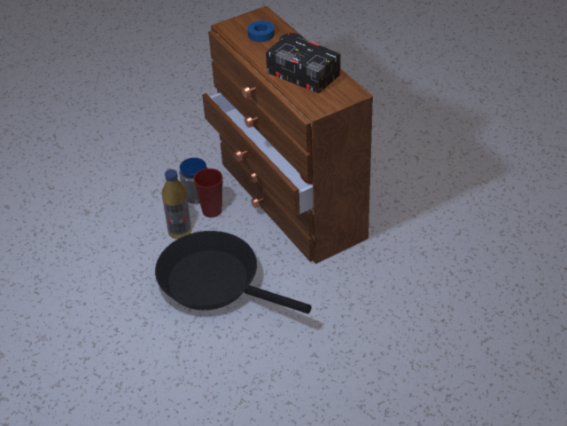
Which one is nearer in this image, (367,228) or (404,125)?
(367,228)

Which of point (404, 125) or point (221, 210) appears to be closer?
point (221, 210)

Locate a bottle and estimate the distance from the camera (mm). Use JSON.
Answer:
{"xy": [175, 206], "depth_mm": 2317}

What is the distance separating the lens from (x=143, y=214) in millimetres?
2464

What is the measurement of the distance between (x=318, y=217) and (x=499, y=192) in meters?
0.542

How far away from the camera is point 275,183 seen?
221.0cm

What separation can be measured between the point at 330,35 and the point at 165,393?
1.412m

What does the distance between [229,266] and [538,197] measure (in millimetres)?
808

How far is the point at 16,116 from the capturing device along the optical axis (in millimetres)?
2783

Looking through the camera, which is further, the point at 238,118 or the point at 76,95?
the point at 76,95

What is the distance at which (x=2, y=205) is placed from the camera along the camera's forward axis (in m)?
2.508

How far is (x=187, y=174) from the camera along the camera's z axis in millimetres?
2416

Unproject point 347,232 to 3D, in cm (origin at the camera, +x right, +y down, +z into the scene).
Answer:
(15.4, 4.8, 230.9)

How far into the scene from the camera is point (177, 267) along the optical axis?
2.317 metres

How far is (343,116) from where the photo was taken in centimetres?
206.0

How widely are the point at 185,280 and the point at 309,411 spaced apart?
1.551 ft

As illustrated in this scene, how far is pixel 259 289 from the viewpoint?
2193 mm

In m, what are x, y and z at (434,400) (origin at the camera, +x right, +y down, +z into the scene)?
(0.315, 0.391, 2.016)
